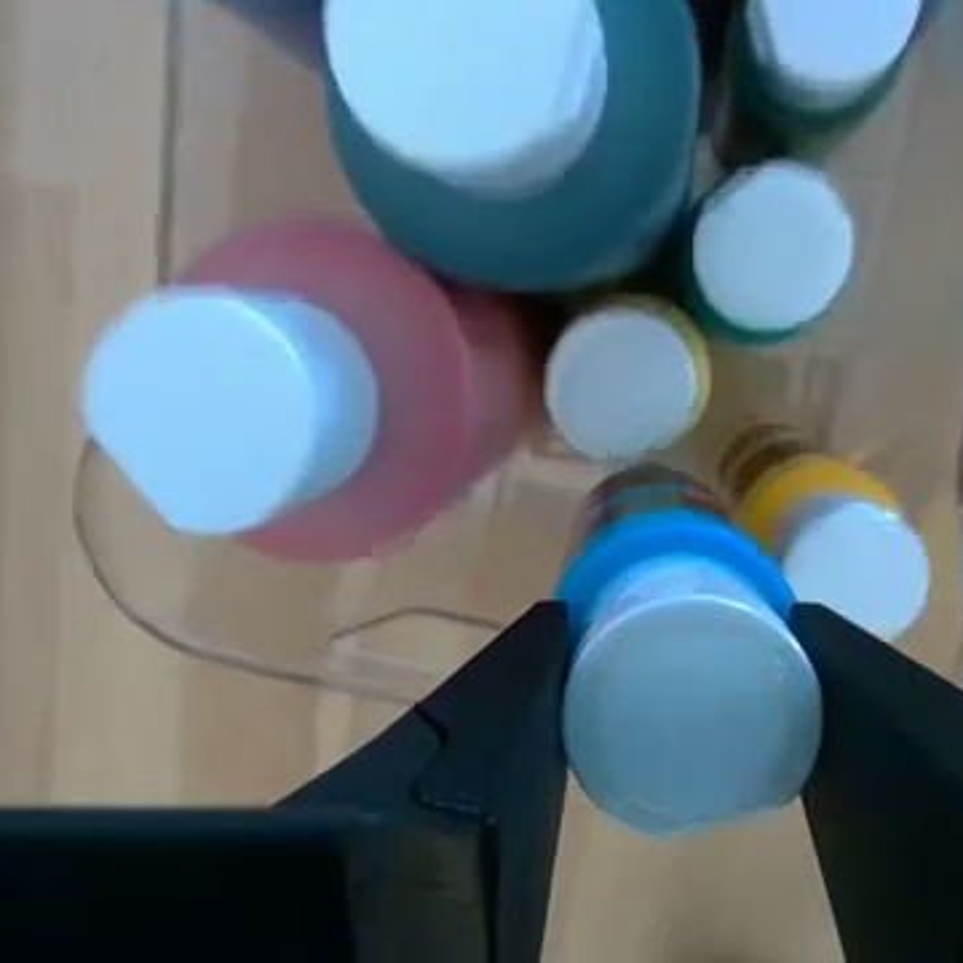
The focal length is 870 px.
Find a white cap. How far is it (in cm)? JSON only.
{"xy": [231, 389], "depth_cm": 9.5}
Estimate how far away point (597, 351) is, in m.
0.154
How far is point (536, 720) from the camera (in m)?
0.076
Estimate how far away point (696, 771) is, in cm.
8.8
